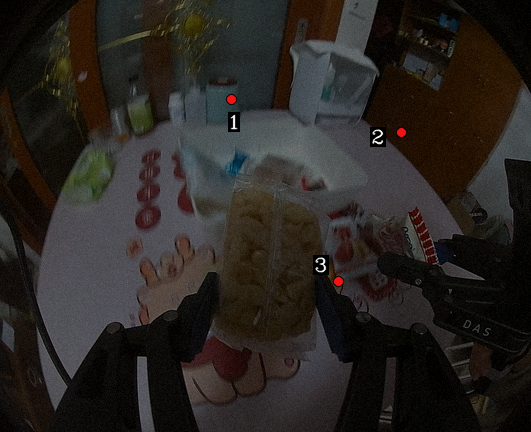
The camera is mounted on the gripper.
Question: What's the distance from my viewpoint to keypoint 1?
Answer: Approx. 0.507 m.

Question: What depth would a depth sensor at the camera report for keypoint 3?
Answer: Approx. 0.316 m.

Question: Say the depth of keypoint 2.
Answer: Approx. 1.605 m.

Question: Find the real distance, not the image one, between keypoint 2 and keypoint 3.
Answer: Approx. 2.112 m.

